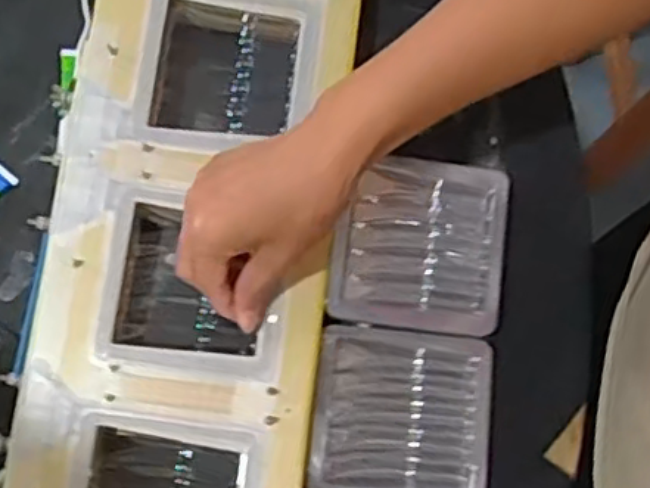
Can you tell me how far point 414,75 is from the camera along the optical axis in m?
0.411

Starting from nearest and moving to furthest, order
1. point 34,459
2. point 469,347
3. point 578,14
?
point 578,14, point 34,459, point 469,347

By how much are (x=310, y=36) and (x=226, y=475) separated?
277 millimetres

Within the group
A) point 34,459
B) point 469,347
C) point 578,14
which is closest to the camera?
point 578,14

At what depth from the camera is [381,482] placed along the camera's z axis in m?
0.496

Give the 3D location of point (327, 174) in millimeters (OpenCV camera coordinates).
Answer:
(1, -35, 425)

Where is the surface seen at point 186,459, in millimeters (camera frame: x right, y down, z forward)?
(-81, 125, 479)

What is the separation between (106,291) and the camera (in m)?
0.495

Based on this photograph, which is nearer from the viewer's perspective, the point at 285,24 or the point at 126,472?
the point at 126,472

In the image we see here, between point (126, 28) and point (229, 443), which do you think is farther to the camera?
point (126, 28)

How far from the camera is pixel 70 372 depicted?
1.570 ft

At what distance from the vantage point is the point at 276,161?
16.96 inches

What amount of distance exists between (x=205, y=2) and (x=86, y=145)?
12.0 centimetres

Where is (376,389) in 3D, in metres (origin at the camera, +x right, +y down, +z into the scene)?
(0.031, 0.089, 0.509)

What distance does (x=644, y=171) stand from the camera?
48.71 inches

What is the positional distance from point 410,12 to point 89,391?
327mm

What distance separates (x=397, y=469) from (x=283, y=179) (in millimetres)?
194

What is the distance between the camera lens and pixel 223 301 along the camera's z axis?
47.5 cm

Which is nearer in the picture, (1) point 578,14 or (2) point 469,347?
(1) point 578,14

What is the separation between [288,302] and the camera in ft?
1.623

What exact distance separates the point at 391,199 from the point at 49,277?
0.706 ft

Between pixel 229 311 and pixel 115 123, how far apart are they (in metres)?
0.139

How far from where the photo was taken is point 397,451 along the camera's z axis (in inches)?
19.81
